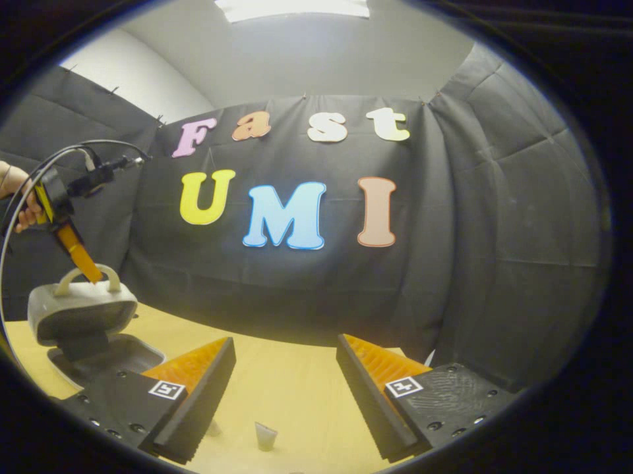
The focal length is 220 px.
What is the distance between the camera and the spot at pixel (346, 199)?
770 mm.
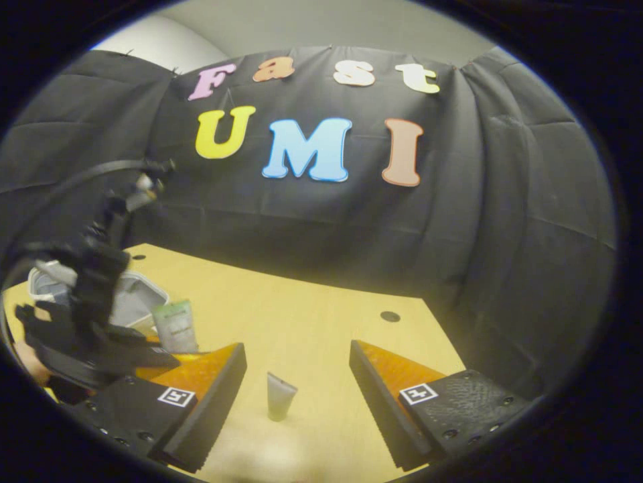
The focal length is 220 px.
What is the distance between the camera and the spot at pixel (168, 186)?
808 mm.
